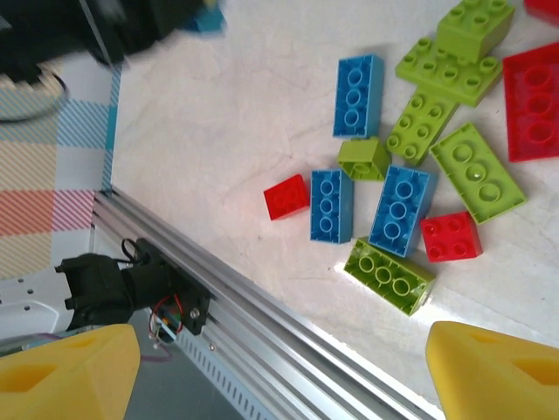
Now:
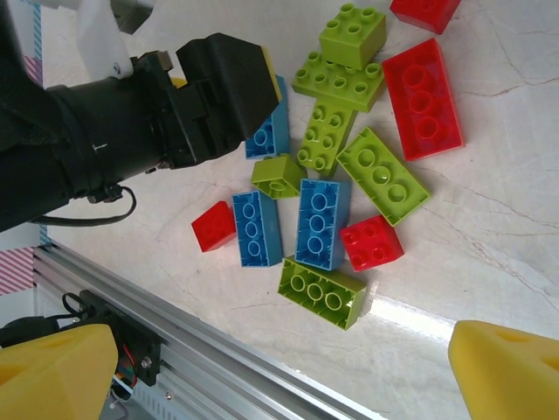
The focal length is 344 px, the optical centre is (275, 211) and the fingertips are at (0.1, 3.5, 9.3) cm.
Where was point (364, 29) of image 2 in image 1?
[491, 21]
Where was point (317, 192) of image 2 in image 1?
[403, 179]
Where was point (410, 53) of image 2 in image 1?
[538, 52]
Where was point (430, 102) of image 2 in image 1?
[550, 106]
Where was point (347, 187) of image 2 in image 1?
[434, 179]
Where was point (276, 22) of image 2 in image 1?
[385, 2]
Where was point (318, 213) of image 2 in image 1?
[401, 200]
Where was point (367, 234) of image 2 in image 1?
[450, 229]
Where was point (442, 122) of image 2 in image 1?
[556, 129]
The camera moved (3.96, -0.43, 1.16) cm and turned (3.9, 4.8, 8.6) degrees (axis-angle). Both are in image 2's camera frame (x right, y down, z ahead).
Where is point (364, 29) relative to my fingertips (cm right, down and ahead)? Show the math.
In image 1: (491, 21)
Lens distortion: small
Corrected for the turn = (491, 21) rotated by (-3.9, -4.8, -8.6) degrees = (420, 32)
Disparity in x = 420 - 364 = 56 px
Pixels from centre = 420 - 275 = 145 px
Depth = (focal length · move right - pixels from centre · move ahead) / disparity = (344 · 3.96 - 145 · 1.16) / 56 = (1362.24 - 168.2) / 56 = 1194.04 / 56 = 21.3 cm
Right of the camera = (x - centre x) · depth / focal length = (364 - 275) · 21.3 / 344 = 5.5 cm
Down from the camera = (y - centre y) · depth / focal length = (29 - 211) · 21.3 / 344 = -11.3 cm
From the fingertips = (right, down, depth) - fingertips = (5.5, -11.3, 21.3) - (0.1, 3.5, 9.3) = (5.4, -14.8, 12.0) cm
Would closing now pinch that exact spot? no
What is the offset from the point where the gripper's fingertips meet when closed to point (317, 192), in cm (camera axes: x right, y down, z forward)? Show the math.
In image 1: (403, 179)
Lens distortion: small
Corrected for the turn = (403, 179) rotated by (-3.9, -4.8, -8.6) degrees = (366, 187)
Disparity in x = 366 - 317 = 49 px
Pixels from centre = 366 - 275 = 91 px
Depth = (focal length · move right - pixels from centre · move ahead) / disparity = (344 · 3.96 - 91 · 1.16) / 49 = (1362.24 - 105.56) / 49 = 1256.68 / 49 = 25.6 cm
Right of the camera = (x - centre x) · depth / focal length = (317 - 275) · 25.6 / 344 = 3.1 cm
Down from the camera = (y - centre y) · depth / focal length = (192 - 211) · 25.6 / 344 = -1.4 cm
From the fingertips = (right, down, depth) - fingertips = (3.1, -1.4, 25.6) - (0.1, 3.5, 9.3) = (3.0, -4.9, 16.3) cm
Would closing now pinch that exact spot? no
